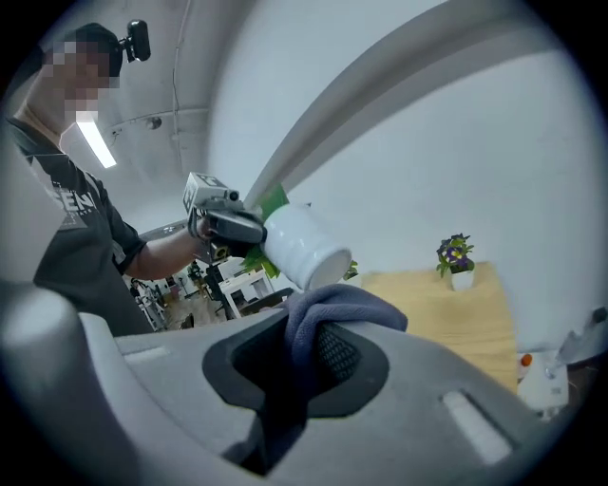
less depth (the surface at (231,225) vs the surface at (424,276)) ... the surface at (231,225)
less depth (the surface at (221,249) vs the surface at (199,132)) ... the surface at (221,249)
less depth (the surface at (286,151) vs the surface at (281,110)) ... the surface at (281,110)
